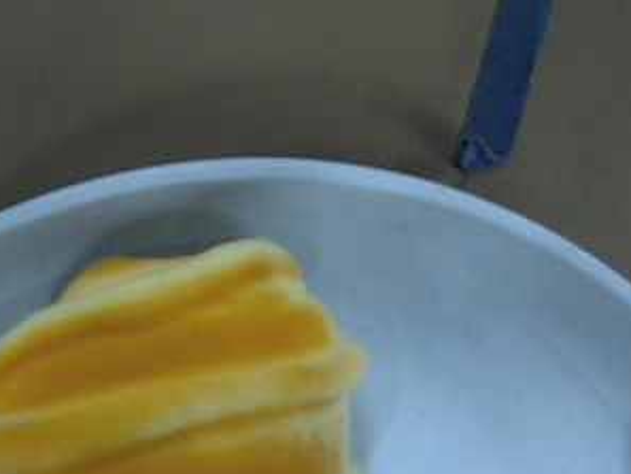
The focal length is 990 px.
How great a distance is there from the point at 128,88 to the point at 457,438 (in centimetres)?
8.9

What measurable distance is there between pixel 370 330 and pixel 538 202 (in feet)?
0.13

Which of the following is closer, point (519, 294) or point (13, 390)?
point (13, 390)

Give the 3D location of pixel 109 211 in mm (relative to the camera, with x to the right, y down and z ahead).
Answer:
(-32, -4, 154)

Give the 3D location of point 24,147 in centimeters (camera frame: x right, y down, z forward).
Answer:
(-5.2, -1.6, 17.6)

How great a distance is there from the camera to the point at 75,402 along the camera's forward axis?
0.14 m

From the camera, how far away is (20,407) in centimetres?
14.0

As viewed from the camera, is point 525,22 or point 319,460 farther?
point 525,22

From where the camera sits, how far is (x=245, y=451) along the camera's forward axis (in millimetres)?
141

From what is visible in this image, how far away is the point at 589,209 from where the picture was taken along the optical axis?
7.43 inches

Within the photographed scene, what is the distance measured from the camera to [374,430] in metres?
0.18

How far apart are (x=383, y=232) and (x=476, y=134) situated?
3.3cm

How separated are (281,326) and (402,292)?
0.03 metres

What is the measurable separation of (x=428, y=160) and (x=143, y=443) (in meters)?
0.08

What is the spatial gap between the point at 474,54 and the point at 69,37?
73 mm

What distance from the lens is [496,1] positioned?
18.3 centimetres

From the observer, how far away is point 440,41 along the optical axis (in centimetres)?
18.2

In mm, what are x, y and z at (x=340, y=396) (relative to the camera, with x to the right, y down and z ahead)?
(4, 25, 153)

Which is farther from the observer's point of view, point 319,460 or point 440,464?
point 440,464

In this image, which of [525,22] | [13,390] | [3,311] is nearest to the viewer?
[13,390]

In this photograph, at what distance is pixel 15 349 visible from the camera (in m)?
0.14

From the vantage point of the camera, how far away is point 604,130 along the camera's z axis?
18.8cm

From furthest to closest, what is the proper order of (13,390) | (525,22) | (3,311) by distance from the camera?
(525,22)
(3,311)
(13,390)
